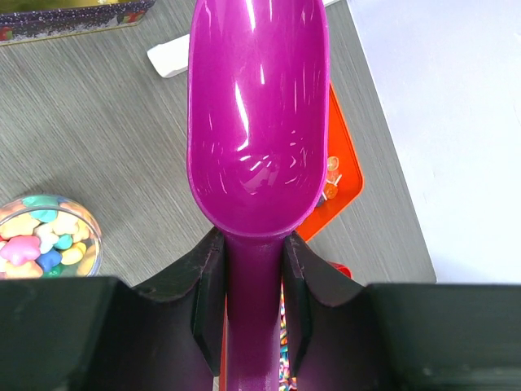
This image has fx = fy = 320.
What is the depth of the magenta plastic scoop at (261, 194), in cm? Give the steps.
Real span: about 5.0 cm
Edge pixels: (192, 194), (319, 195)
Apparent span = sqrt((319 - 192)^2 + (195 - 194)^2) = 127 px
Depth = focal length * real span / apparent span = 320 * 5.0 / 127 = 12.6 cm
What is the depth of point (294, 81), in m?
0.131
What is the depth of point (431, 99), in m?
0.516
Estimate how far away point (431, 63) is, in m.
0.485
